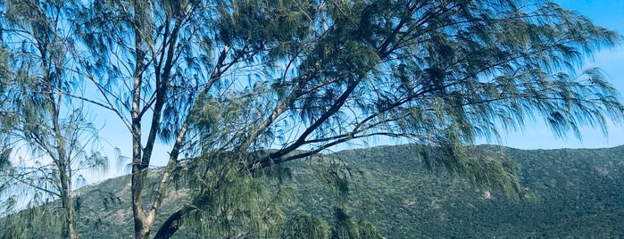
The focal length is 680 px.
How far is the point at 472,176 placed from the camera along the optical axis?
7.10 meters

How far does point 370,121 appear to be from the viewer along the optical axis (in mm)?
7168

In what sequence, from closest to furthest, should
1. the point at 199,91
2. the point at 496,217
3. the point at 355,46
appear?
the point at 355,46 → the point at 199,91 → the point at 496,217

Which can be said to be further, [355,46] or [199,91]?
[199,91]

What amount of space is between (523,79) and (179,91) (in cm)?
392

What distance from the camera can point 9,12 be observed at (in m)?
7.26

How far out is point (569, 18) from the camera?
271 inches

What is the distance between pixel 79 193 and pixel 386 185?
738 inches

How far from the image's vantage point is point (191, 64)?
8.22 m

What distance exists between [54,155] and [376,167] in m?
22.5

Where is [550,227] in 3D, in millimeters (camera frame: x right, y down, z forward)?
(7855, 3574, 22266)

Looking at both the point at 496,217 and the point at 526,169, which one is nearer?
the point at 496,217

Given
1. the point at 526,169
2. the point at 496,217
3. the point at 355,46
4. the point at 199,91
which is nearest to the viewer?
the point at 355,46

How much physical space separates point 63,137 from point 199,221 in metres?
1.89

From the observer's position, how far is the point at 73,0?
25.5 ft

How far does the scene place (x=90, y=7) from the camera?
7746 millimetres

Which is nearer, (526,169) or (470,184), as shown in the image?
(470,184)

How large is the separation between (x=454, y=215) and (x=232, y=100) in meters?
18.7

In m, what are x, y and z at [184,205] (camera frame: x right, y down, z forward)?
(-1.26, 0.85, 6.67)

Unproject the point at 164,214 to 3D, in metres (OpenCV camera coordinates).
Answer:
(-4.34, 2.80, 19.92)

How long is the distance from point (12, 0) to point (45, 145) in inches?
65.2

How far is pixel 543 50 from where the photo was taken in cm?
694

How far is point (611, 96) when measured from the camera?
6.73m
